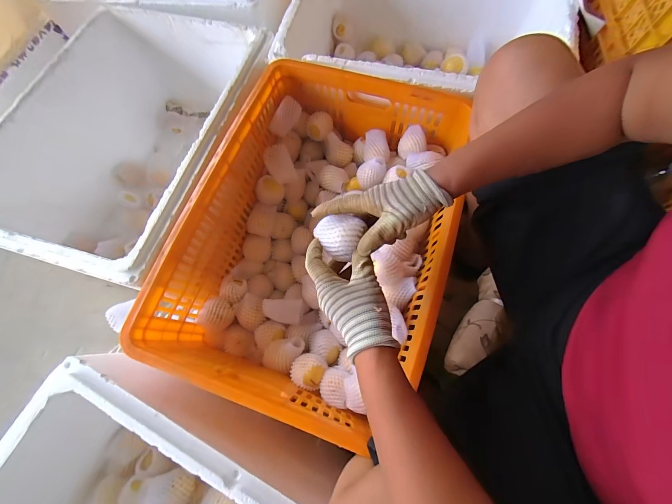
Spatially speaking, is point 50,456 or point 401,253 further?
point 50,456

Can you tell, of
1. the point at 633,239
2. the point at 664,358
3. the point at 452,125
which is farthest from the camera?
the point at 452,125

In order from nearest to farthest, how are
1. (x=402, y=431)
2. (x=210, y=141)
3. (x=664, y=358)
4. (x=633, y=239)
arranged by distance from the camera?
(x=664, y=358) < (x=402, y=431) < (x=633, y=239) < (x=210, y=141)

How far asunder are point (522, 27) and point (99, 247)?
1.265 metres

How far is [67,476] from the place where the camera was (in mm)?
626

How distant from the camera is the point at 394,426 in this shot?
25.0 centimetres

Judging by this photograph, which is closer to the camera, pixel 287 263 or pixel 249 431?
pixel 249 431

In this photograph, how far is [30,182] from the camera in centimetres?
64.0

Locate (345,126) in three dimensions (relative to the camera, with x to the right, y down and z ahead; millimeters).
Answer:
(22, -292, 663)

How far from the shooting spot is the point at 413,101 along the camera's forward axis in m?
0.545

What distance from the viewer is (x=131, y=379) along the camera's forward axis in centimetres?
43.0

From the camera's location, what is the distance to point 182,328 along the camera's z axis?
1.762 ft

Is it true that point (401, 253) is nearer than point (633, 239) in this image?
No

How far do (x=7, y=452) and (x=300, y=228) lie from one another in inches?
21.23

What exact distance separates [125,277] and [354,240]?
35.9 cm

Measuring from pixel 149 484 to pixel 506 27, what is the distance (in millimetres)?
1369

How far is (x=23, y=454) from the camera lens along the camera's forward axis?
60.7cm

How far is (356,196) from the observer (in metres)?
0.360

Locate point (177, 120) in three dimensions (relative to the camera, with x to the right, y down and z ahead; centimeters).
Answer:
(-47.6, -39.4, 85.8)

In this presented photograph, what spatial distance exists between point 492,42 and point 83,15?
3.749ft

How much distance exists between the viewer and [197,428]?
401 mm

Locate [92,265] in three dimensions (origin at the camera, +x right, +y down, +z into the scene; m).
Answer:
(-0.374, 0.021, 0.439)

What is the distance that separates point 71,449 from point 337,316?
80.7 centimetres
